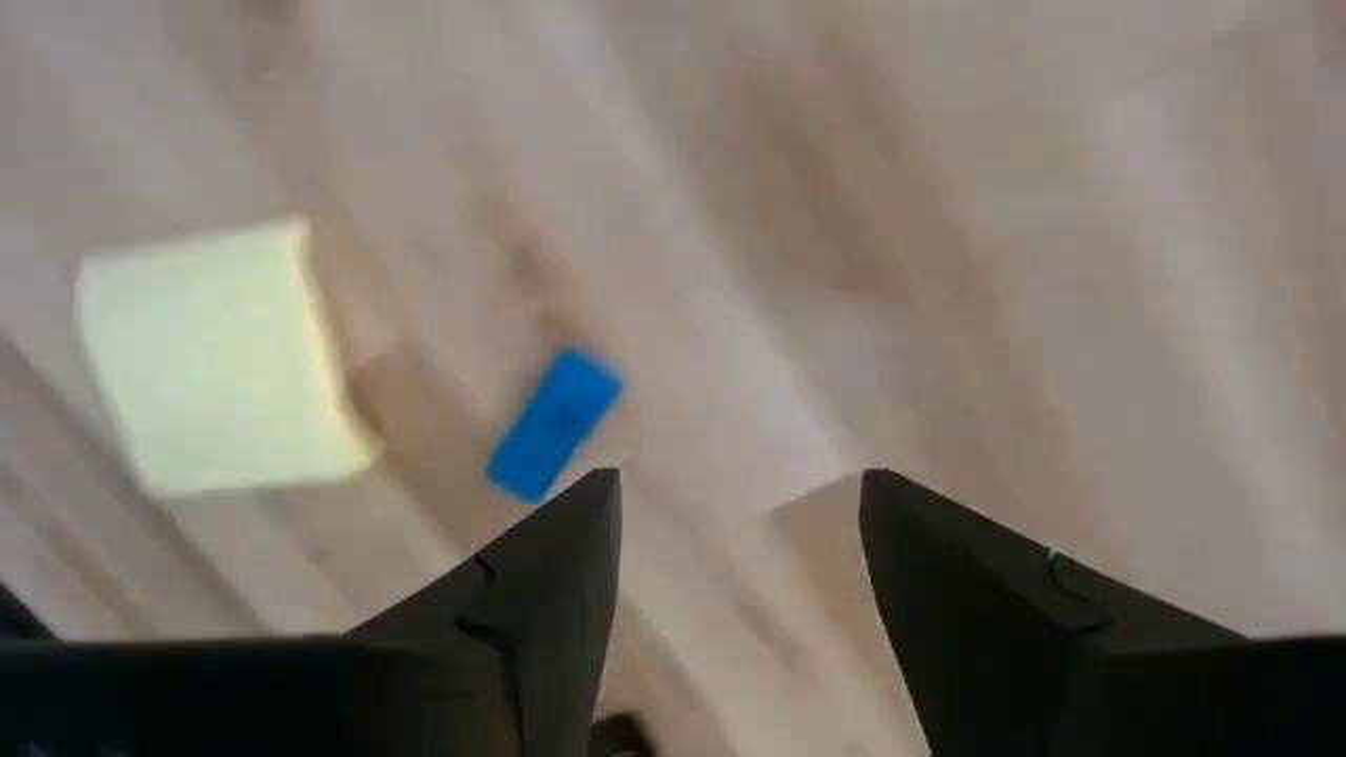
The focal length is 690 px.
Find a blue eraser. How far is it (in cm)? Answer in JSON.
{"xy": [577, 392], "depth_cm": 19.7}
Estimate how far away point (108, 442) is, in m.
0.235
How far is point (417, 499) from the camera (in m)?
0.223
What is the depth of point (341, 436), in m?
0.212
